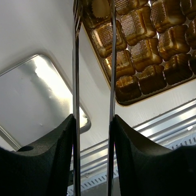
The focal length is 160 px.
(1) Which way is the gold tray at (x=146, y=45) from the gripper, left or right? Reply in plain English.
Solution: Relative to the end effector, the gold tray at (x=146, y=45) falls on the right.
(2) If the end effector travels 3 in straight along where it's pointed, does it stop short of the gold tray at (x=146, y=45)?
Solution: yes
